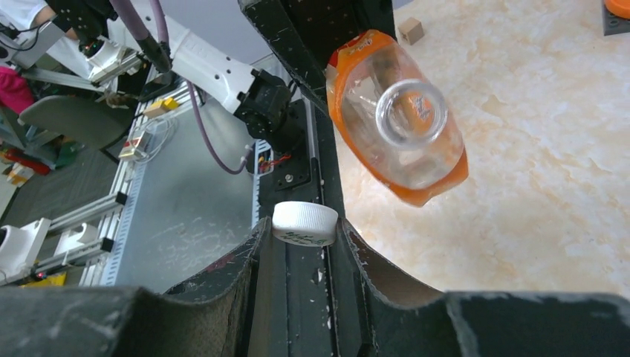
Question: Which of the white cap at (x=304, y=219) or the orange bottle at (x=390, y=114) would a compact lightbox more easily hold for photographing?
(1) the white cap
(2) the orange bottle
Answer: (1)

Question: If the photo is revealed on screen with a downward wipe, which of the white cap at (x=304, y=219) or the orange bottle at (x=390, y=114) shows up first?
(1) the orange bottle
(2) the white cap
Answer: (1)

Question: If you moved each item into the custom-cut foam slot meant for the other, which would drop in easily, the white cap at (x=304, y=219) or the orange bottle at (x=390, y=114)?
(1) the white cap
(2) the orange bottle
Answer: (1)

